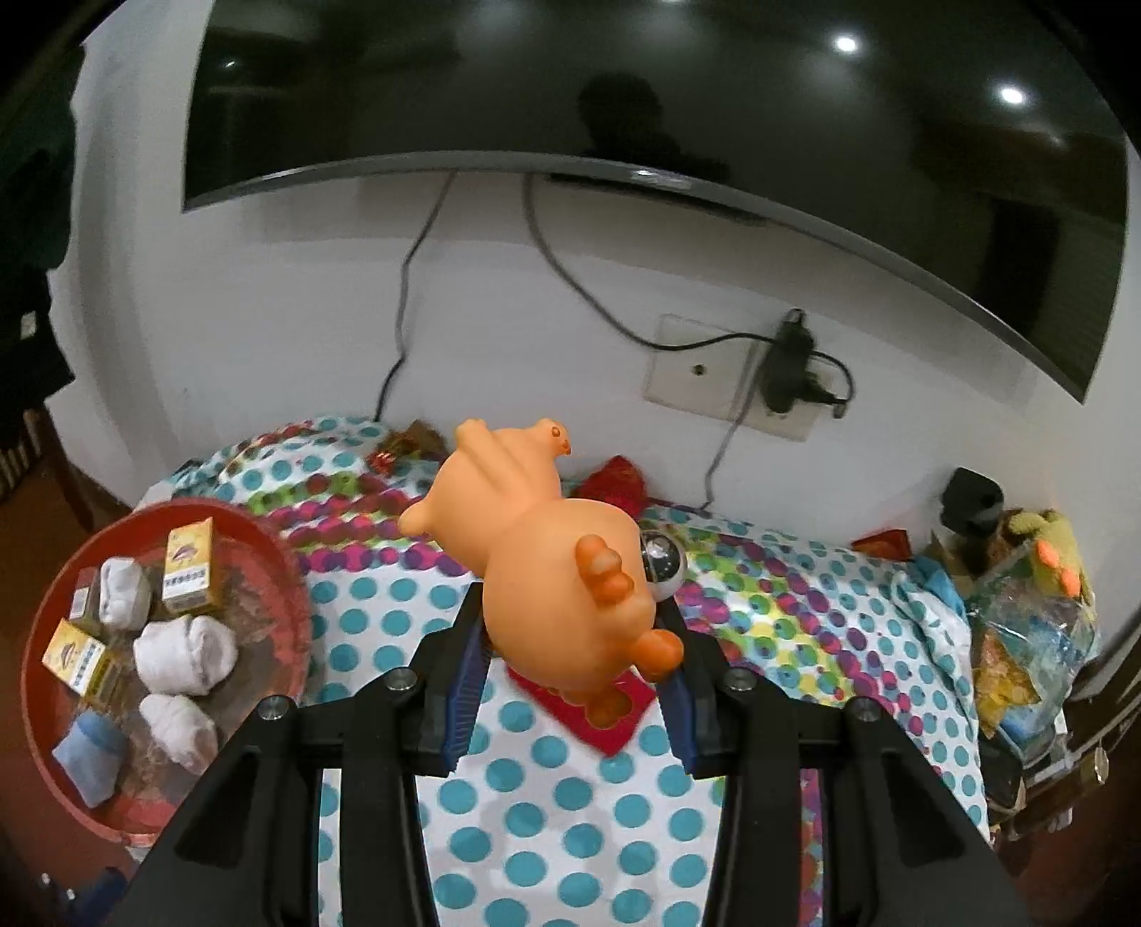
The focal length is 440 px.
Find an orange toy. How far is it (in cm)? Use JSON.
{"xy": [568, 603], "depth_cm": 8.8}
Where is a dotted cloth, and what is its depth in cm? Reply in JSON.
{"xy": [540, 831], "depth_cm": 20.6}
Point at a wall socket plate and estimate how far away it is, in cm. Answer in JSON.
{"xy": [699, 381], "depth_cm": 38.7}
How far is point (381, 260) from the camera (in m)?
0.37
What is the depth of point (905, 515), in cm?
41.8
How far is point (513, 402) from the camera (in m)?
0.45
